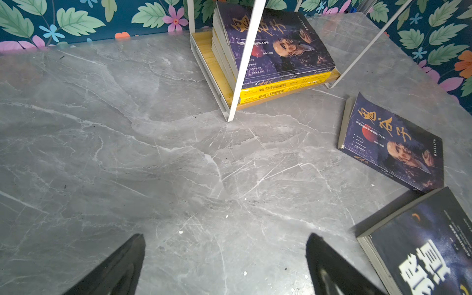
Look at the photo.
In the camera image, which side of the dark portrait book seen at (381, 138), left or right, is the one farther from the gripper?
Right
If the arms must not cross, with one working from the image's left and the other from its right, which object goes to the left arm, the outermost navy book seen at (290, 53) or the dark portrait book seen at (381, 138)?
The outermost navy book
